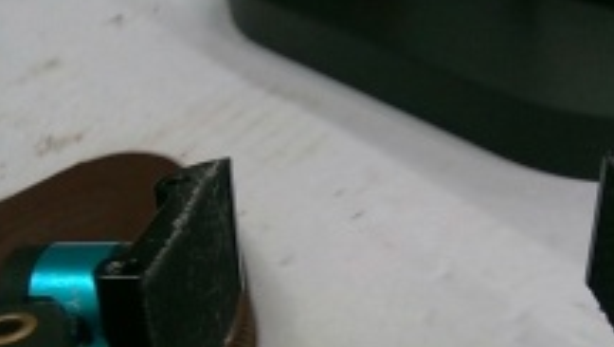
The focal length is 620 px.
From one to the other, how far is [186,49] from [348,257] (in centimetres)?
17.5

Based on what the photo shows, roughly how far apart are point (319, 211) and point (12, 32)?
0.819ft

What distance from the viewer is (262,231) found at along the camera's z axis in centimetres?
23.0

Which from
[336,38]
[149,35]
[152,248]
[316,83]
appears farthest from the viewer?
[149,35]

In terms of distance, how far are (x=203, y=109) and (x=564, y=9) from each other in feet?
0.630

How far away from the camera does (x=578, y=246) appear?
0.665ft

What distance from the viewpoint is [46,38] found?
1.224ft

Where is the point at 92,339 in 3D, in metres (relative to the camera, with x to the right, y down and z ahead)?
(-0.028, 0.022, 0.082)

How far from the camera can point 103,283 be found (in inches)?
2.91

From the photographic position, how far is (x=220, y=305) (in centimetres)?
9.8

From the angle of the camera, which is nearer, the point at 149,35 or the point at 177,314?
the point at 177,314

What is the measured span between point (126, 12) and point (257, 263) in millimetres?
226

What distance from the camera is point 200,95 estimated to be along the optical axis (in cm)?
30.6

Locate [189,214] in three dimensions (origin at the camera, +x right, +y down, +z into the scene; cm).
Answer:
(-1.7, 0.6, 9.0)

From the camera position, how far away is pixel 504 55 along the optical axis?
0.297 meters

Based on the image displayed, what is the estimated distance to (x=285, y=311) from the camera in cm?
20.1

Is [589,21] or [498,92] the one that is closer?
[498,92]

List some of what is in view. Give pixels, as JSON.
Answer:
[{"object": "brown pouch", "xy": [69, 228]}]
